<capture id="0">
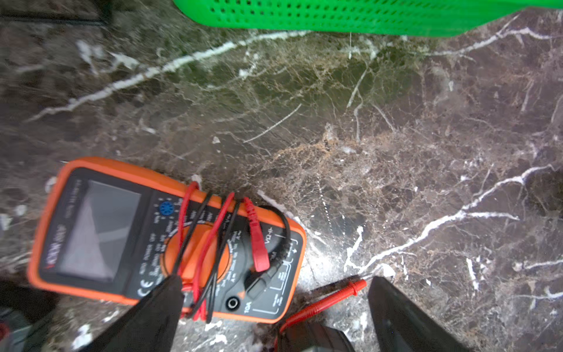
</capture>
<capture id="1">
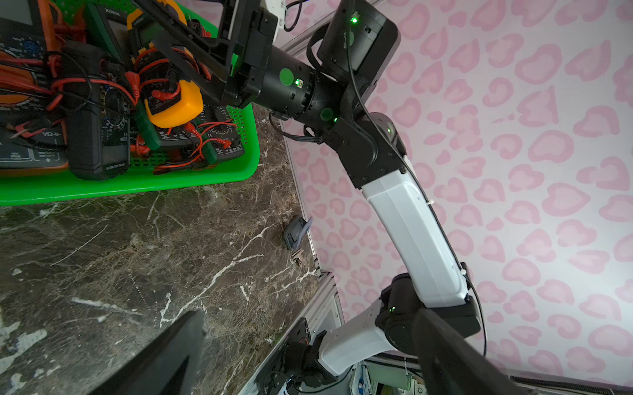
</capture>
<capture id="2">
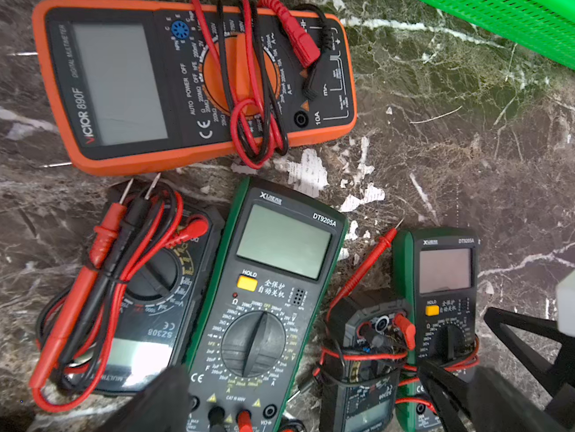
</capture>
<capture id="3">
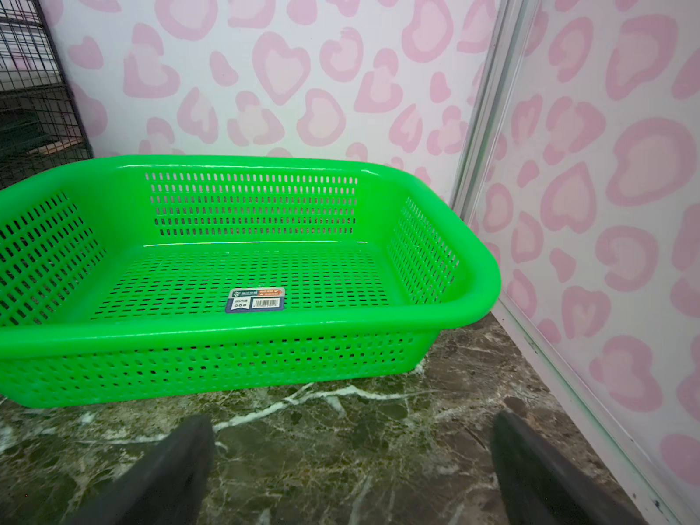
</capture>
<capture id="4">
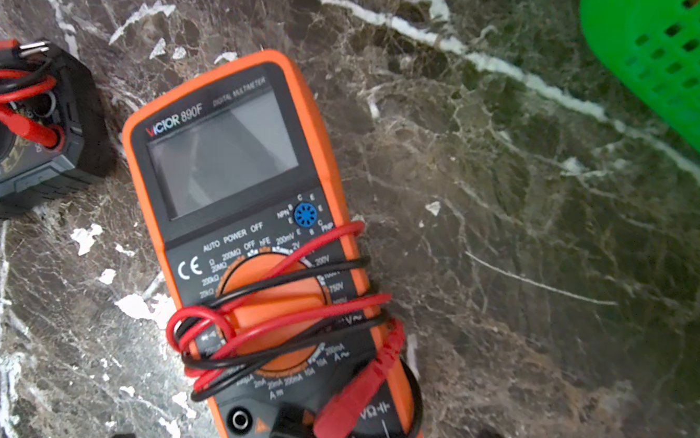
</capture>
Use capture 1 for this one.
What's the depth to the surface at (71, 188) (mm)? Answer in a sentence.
The surface at (71, 188) appears at a camera distance of 215 millimeters.
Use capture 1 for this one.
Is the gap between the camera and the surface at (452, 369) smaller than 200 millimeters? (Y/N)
Y
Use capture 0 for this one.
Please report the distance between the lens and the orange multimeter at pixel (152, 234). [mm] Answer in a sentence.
Seen from the camera, the orange multimeter at pixel (152, 234) lies at a depth of 132 millimeters.
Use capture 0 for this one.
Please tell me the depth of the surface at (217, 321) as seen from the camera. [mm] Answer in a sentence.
The distance from the camera to the surface at (217, 321) is 179 millimeters.
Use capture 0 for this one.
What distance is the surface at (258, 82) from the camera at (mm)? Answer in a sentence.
The distance from the camera to the surface at (258, 82) is 184 millimeters.
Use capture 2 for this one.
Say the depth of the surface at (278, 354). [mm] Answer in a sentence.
The depth of the surface at (278, 354) is 216 millimeters.
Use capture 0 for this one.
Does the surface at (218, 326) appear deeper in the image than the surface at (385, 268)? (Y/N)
N
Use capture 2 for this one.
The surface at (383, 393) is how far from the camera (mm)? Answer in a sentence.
In camera coordinates, the surface at (383, 393) has a depth of 234 millimeters.
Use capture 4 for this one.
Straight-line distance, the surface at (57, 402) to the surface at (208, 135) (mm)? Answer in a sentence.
The distance of the surface at (57, 402) from the surface at (208, 135) is about 163 millimeters.
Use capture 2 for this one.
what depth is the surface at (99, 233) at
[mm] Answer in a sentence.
The photo places the surface at (99, 233) at a depth of 169 millimeters.
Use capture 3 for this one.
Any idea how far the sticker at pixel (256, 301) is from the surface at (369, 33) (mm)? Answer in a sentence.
The estimated distance from the surface at (369, 33) to the sticker at pixel (256, 301) is 354 millimeters.
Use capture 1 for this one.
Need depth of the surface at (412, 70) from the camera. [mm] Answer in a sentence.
Seen from the camera, the surface at (412, 70) lies at a depth of 598 millimeters.
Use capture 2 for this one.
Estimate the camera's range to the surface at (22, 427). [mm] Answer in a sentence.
The distance from the camera to the surface at (22, 427) is 206 millimeters.
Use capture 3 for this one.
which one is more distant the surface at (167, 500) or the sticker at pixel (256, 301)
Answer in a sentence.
Of the surface at (167, 500) and the sticker at pixel (256, 301), the camera is farther from the sticker at pixel (256, 301).
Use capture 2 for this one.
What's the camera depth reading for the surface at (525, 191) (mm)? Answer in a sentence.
The distance between the lens and the surface at (525, 191) is 308 millimeters.
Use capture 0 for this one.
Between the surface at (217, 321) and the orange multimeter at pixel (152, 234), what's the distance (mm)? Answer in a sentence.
The surface at (217, 321) and the orange multimeter at pixel (152, 234) are 103 millimeters apart.
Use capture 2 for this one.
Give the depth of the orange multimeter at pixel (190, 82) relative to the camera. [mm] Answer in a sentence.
In camera coordinates, the orange multimeter at pixel (190, 82) has a depth of 172 millimeters.
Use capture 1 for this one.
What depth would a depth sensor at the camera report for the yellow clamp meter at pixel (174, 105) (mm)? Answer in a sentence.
In camera coordinates, the yellow clamp meter at pixel (174, 105) has a depth of 261 millimeters.
